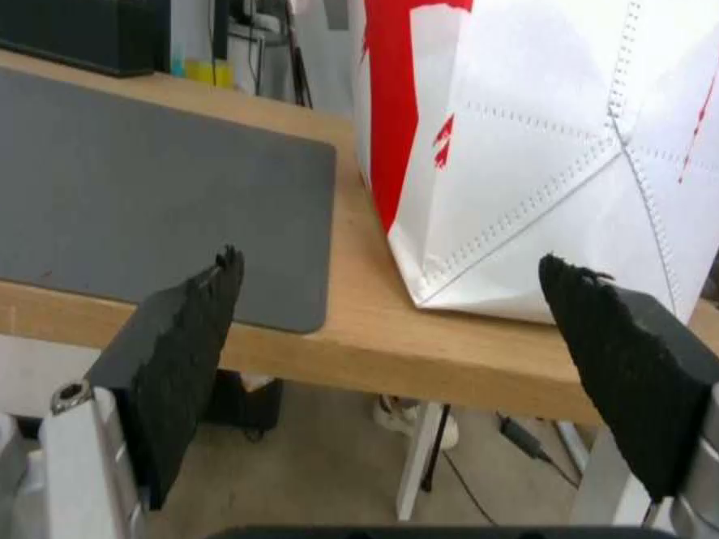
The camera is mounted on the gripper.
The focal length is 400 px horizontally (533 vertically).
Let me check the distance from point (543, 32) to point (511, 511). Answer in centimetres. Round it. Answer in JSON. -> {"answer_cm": 120}
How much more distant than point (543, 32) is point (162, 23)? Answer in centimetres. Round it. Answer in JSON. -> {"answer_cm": 66}
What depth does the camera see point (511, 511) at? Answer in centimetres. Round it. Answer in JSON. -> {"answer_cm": 116}
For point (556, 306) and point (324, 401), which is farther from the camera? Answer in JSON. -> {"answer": "point (324, 401)"}
